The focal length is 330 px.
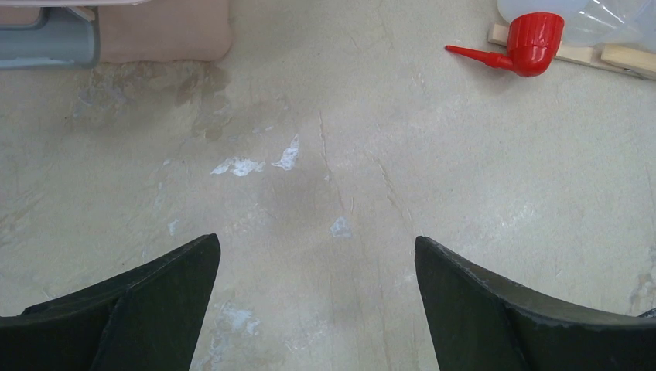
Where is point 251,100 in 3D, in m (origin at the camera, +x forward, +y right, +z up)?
(0.265, -0.064, 0.069)

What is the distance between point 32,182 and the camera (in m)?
0.260

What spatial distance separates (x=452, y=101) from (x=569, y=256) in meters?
0.163

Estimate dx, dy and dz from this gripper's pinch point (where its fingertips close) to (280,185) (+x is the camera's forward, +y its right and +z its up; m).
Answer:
(0.119, -0.034, 0.026)

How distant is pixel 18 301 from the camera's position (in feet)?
0.860

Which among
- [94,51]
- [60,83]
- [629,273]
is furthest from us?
[629,273]

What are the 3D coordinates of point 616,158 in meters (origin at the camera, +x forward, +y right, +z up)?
(0.276, 0.237, 0.024)

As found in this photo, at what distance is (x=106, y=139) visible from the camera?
0.261 metres

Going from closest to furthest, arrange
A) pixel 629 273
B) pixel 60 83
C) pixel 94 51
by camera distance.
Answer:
pixel 94 51
pixel 60 83
pixel 629 273

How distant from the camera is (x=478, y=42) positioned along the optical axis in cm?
26.9

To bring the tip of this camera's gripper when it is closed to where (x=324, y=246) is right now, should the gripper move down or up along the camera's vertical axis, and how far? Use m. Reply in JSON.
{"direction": "down", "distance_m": 0.024}

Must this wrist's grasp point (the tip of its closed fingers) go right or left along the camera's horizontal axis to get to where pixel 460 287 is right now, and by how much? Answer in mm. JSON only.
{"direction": "right", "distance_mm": 44}

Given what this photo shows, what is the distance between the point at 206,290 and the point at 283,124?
0.531ft

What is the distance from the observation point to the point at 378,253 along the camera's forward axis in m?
0.271

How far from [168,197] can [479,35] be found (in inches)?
11.13

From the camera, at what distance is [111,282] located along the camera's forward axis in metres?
0.089

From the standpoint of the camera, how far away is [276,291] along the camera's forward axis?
0.883 feet

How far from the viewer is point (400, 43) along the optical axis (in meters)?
0.268

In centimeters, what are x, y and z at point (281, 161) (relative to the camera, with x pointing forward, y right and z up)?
(26.7, -4.0, 2.1)

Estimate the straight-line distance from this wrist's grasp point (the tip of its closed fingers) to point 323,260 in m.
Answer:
0.127

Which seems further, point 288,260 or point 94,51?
point 288,260

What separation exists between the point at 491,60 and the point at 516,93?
0.137 ft

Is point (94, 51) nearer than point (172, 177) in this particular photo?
Yes

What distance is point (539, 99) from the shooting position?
27.3 cm

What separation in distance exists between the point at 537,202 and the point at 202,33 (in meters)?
0.288

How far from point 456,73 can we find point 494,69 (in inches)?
1.25
